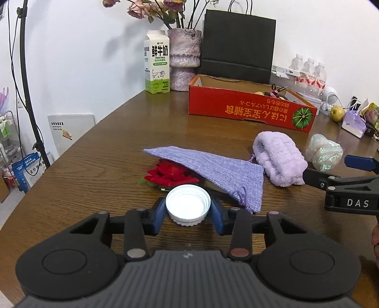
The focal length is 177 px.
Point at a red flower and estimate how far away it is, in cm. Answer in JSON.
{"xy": [168, 174], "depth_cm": 17.4}
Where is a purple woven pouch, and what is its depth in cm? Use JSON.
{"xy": [213, 172], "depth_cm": 18.3}
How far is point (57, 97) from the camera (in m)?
0.793
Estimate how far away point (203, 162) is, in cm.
19.7
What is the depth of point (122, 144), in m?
0.288
